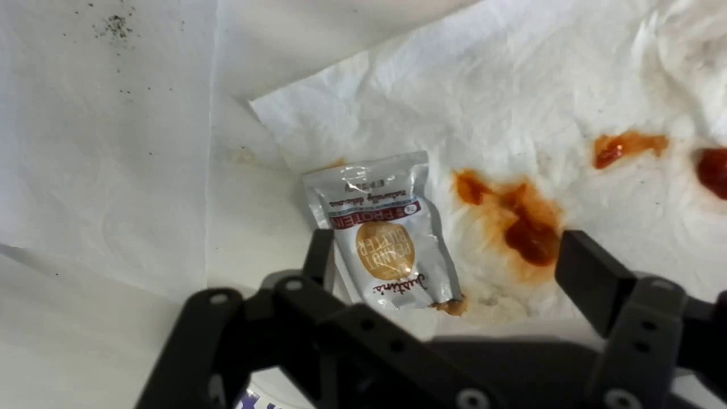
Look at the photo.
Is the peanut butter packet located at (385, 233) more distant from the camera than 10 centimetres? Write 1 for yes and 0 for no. 1
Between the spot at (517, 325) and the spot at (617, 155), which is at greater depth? the spot at (517, 325)
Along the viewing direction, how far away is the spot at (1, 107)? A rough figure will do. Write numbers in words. twenty-five centimetres
